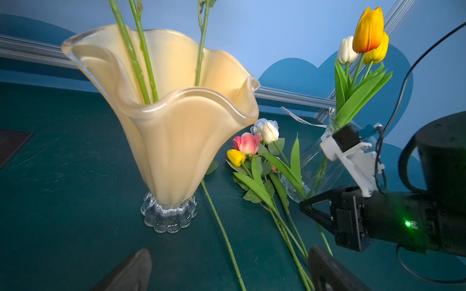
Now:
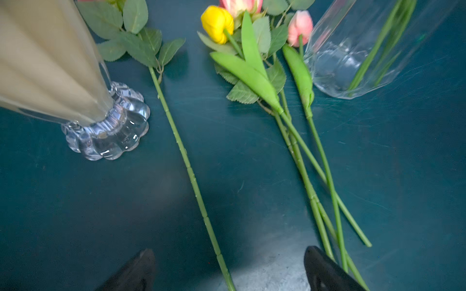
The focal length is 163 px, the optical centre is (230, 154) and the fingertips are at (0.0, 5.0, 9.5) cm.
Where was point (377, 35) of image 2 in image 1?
[315, 177]
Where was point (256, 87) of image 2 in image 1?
[260, 194]
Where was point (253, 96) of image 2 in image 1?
[258, 199]
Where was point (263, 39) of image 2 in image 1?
[259, 168]
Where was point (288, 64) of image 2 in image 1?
[272, 183]
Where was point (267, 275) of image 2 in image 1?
out of view
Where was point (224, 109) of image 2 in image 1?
[240, 204]
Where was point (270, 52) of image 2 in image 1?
[262, 175]
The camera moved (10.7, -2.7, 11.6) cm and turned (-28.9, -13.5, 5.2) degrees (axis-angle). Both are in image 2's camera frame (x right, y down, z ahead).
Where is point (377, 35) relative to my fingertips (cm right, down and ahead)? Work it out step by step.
Match in image 1: (315, 177)
Lens distortion: small, but non-square pixels can throw off triangulation
Depth by eye ≈ 14.9 cm
Right of the camera ≈ 13.5 cm
Down from the camera ≈ -10.2 cm
Offset = (right, down, depth) − fingertips = (13.5, -10.2, 14.9) − (0.0, 5.0, 9.5) = (13.5, -15.2, 5.4) cm
If I closed now, would that point be between the fingertips? no
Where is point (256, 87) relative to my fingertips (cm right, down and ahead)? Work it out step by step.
Match in image 1: (260, 194)
Lens distortion: small
With the camera's turn undone = (260, 194) rotated by (28.9, 13.5, -5.2) degrees = (304, 104)
Disparity in x = 304 − 256 = 48 px
Pixels from centre = 304 − 230 = 74 px
Depth = (focal length × move right − pixels from centre × move ahead) / disparity = (163 × 10.7 − 74 × 11.6) / 48 = (1744.1 − 858.4) / 48 = 885.7 / 48 = 18.5 cm
Right of the camera ≈ 2.9 cm
Down from the camera ≈ -7.1 cm
Offset = (right, down, depth) − fingertips = (2.9, -7.1, 18.5) − (0.0, 5.0, 9.5) = (2.9, -12.1, 9.0) cm
If I closed now, would that point be between the fingertips? no
